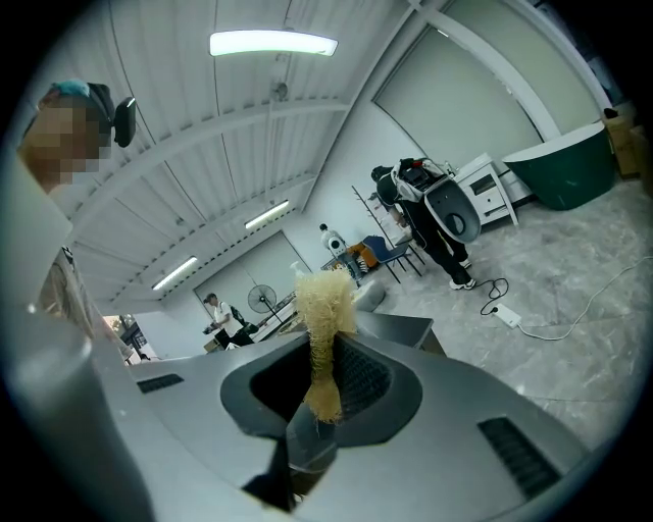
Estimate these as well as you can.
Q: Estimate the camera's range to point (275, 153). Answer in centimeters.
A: I'd say 236.2 centimeters.
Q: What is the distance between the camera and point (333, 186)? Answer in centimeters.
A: It's about 358.0 centimeters away.
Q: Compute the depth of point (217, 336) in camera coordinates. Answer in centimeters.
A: About 309.8 centimeters.
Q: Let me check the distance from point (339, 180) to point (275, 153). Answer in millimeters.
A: Just about 1553 millimeters.
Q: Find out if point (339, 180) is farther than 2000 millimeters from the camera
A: Yes
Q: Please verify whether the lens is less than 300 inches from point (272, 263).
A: Yes
